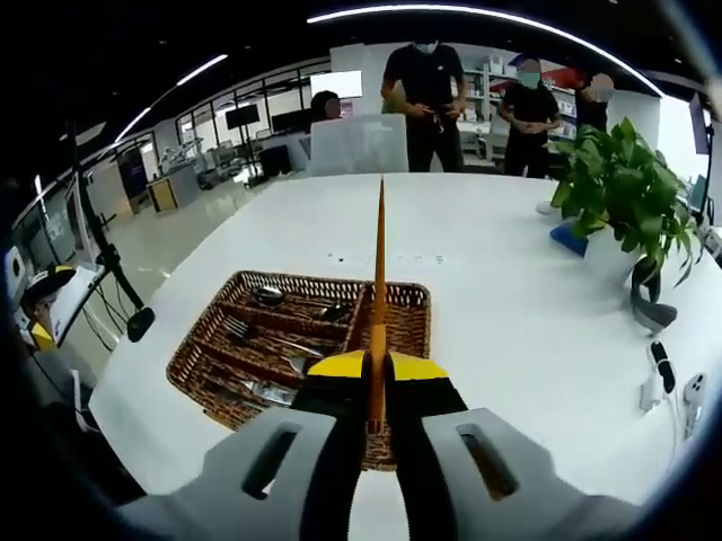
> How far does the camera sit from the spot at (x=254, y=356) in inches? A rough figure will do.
12 in
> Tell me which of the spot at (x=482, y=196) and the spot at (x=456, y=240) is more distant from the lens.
the spot at (x=482, y=196)
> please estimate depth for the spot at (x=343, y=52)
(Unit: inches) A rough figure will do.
150 in
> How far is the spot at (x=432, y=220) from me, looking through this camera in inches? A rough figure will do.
23 in
